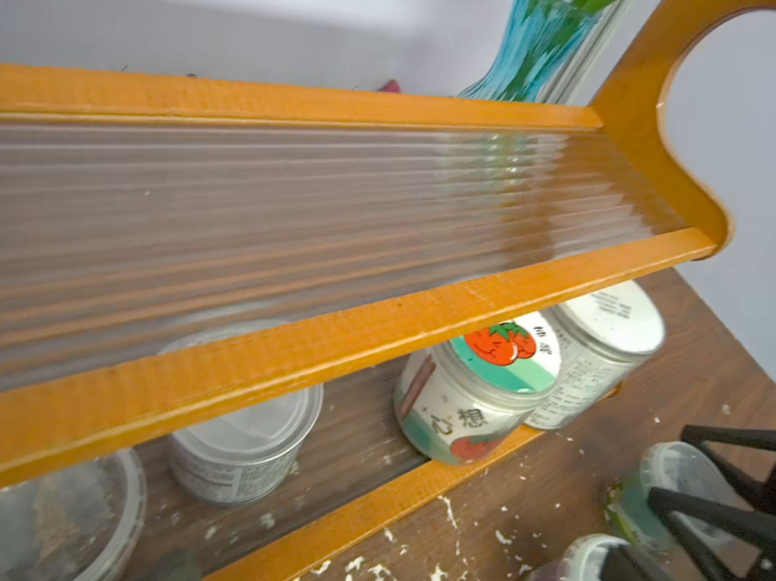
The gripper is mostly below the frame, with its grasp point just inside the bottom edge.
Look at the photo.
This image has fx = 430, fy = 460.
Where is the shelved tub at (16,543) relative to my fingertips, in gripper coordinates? 5.2 inches to the left / 1.7 inches down / 1.5 inches forward.
